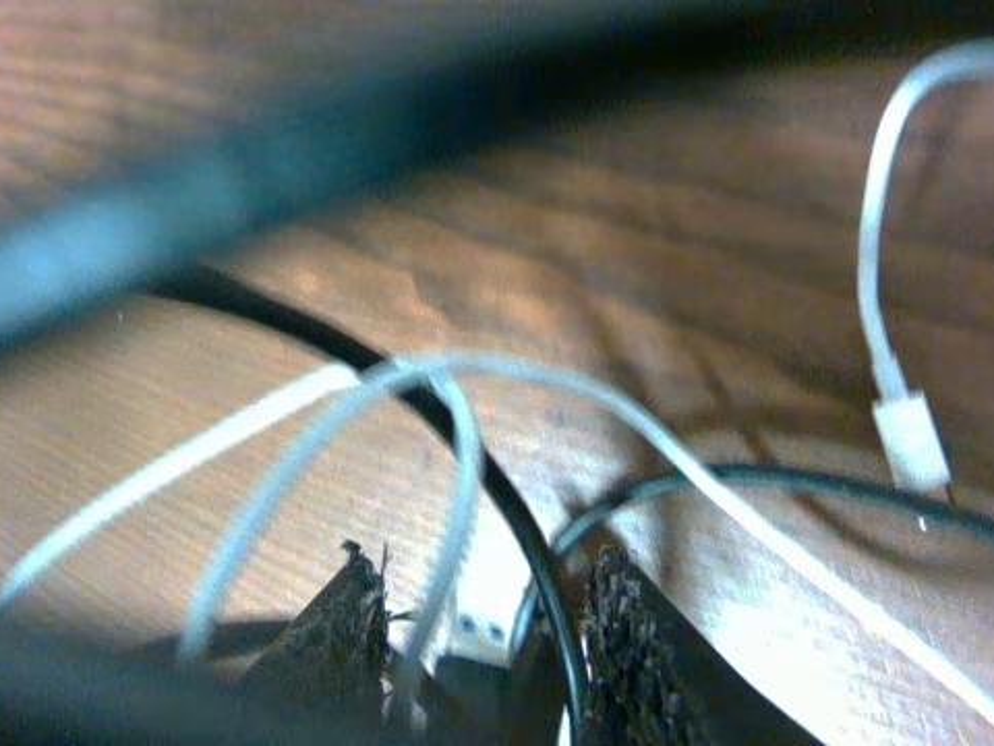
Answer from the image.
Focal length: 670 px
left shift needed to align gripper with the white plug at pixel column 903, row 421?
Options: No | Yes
No
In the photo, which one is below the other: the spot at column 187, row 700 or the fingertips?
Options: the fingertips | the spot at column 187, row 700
the spot at column 187, row 700
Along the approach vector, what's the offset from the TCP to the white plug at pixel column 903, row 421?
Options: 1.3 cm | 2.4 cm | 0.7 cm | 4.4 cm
4.4 cm
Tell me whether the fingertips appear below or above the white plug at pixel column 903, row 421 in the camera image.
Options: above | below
below
